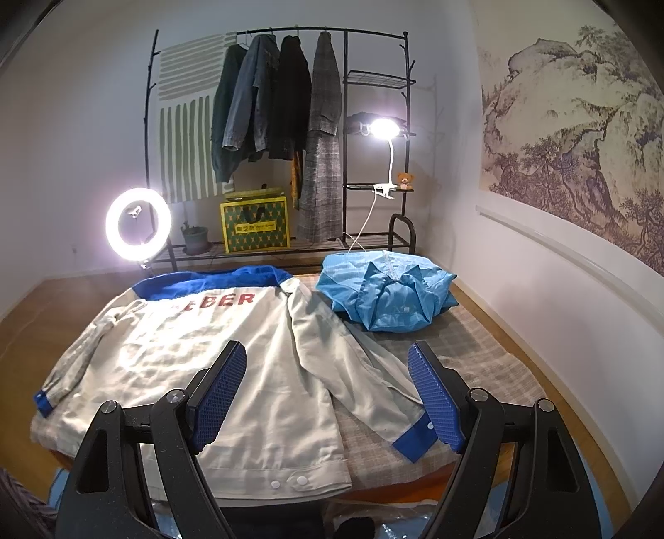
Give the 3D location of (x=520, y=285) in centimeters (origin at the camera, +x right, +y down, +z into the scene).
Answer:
(86.2, 4.3, 90.3)

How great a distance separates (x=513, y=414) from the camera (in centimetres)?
6.3

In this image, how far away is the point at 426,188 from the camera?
1.655 metres

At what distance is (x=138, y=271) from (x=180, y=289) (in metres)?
1.354

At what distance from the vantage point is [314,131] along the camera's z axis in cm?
89.6

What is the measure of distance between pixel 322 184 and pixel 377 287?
0.644 meters

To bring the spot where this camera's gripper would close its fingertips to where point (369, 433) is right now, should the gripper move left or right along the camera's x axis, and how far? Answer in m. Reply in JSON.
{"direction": "right", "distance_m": 0.063}

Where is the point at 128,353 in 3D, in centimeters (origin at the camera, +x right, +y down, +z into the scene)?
(-48.0, 18.8, 46.0)

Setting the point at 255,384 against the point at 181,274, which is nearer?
the point at 255,384

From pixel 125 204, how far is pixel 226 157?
44.6cm

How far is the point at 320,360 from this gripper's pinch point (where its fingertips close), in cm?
35.6

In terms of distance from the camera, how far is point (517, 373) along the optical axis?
413 millimetres

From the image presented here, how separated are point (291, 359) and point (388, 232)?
4.170 feet

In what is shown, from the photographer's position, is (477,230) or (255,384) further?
(477,230)

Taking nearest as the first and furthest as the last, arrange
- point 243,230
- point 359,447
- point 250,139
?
1. point 359,447
2. point 250,139
3. point 243,230

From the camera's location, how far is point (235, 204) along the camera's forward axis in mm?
1130

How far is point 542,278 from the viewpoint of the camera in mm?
768

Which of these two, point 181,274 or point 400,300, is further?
point 181,274

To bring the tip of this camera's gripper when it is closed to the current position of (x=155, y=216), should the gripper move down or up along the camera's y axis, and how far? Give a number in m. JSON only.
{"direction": "up", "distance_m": 0.270}

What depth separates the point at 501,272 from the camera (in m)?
1.031

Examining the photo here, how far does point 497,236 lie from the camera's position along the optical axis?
1.035 meters

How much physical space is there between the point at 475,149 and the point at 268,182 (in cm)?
114.6

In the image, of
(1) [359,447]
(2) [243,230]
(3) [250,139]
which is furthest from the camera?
(2) [243,230]

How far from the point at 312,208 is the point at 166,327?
740 millimetres

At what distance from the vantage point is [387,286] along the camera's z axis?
22.77 inches

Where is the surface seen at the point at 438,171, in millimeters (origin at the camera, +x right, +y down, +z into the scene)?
(748, -703, 1498)

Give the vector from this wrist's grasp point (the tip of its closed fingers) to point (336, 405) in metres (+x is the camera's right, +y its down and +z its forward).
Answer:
(0.015, 0.178, 0.254)
